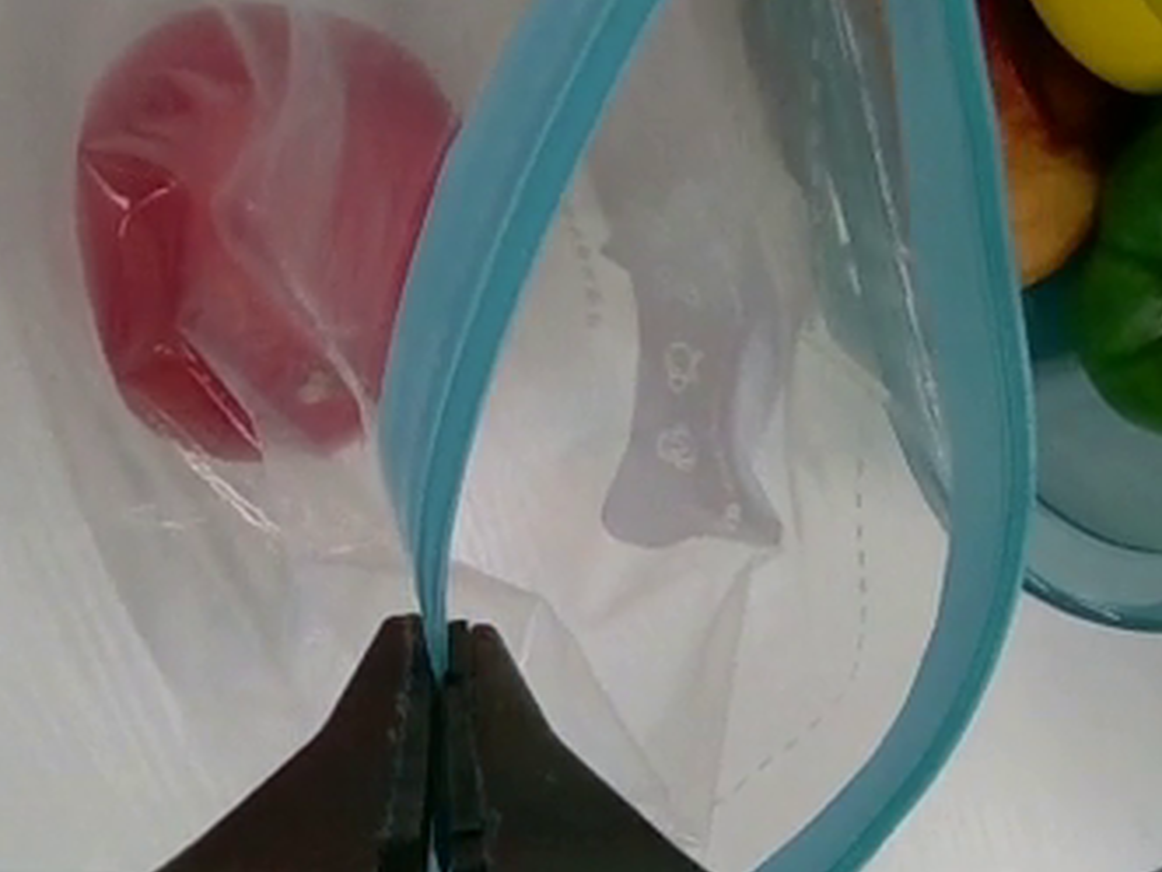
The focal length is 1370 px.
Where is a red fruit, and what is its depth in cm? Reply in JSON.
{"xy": [264, 141], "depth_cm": 25.5}
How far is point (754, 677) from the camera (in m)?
0.331
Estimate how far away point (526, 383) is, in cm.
29.7
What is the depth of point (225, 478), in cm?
28.4
